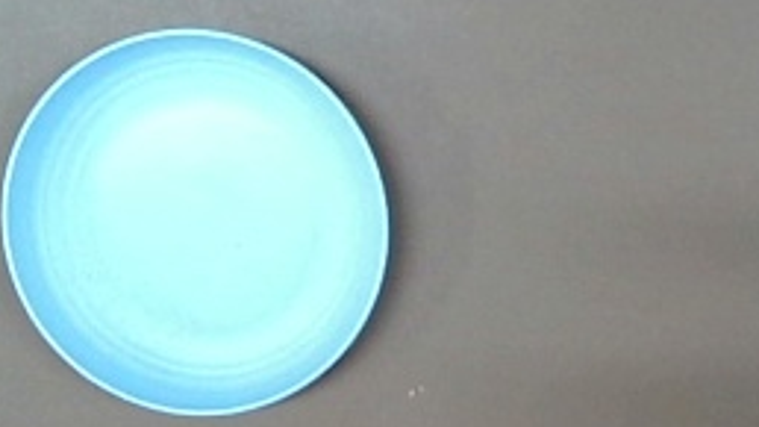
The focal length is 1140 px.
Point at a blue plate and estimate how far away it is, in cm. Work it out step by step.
Location: (192, 198)
Edge pixels: (195, 30), (195, 413)
Size in pixels = 413 − 30 = 383 px
Physical size ≈ 19.8 cm
Distance from the camera = focal length × physical size ÷ size in pixels = 1140 × 19.8 ÷ 383 = 58.9 cm
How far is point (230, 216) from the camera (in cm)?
60.0
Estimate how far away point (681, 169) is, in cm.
60.2
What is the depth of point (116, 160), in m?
0.595
